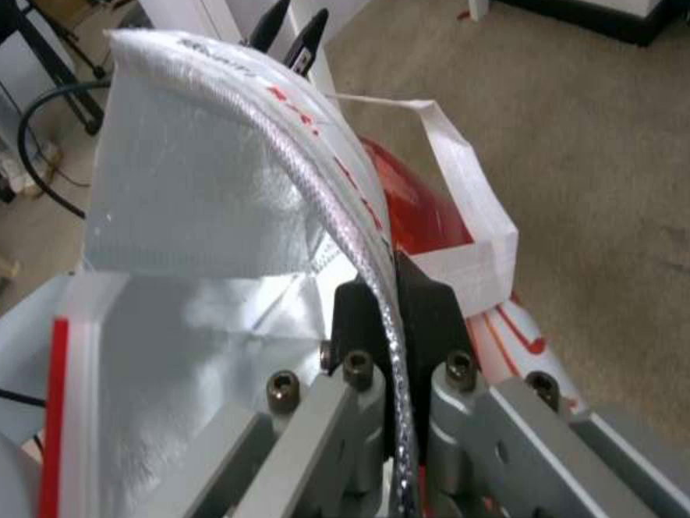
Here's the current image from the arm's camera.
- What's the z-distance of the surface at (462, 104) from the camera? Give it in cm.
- 98.0 cm
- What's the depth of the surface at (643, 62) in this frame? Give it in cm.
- 82.5 cm
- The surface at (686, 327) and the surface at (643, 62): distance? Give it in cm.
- 50.7 cm
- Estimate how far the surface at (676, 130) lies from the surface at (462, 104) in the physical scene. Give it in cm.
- 44.8 cm
